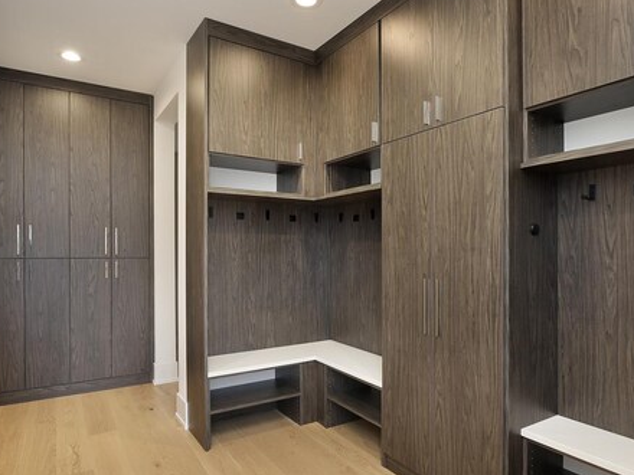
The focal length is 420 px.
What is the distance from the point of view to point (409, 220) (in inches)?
90.8

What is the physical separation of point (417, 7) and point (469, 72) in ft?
1.91

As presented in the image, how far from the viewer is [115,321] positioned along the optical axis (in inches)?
153

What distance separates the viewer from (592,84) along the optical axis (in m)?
1.66

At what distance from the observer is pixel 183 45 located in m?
3.14

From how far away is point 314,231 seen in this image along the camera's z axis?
11.7 feet

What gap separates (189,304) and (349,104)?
177 cm

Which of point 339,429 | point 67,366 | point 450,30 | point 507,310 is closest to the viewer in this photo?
point 507,310

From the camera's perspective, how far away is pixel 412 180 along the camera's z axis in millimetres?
2291

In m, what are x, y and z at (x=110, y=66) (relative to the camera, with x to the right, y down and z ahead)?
(-1.66, -1.37, 3.49)

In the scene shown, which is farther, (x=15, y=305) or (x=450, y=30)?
(x=15, y=305)

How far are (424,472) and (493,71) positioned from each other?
2.01 m

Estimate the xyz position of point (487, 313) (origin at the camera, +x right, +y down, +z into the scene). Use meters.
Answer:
(0.77, 0.34, 1.87)

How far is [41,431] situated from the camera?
2.98 meters

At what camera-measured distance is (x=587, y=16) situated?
169cm

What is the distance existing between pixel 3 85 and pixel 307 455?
375cm

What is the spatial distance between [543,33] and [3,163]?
3940 millimetres

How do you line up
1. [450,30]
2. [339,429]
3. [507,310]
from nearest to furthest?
[507,310] → [450,30] → [339,429]

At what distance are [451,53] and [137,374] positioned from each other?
3.74 meters

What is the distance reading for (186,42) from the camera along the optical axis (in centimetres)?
310

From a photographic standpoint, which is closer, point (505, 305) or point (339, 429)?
point (505, 305)

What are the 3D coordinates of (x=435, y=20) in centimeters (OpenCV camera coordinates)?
(61, -110, 220)
